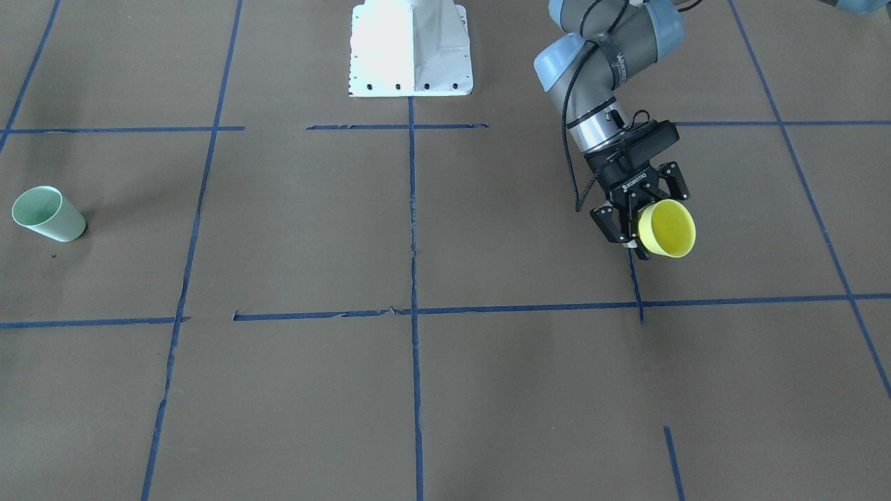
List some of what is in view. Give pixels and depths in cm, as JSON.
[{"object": "green plastic cup", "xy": [42, 209], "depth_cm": 83.3}]
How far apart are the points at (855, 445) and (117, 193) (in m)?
1.35
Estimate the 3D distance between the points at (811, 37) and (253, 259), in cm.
137.6
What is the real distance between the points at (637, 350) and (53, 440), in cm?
93.5
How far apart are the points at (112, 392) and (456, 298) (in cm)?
56.8
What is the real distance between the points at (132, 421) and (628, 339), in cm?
81.3
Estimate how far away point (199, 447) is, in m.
0.73
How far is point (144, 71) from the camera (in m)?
1.02
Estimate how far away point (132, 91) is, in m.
1.00
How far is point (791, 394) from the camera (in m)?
0.81
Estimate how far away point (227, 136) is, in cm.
96.3
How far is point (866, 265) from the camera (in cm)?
91.7
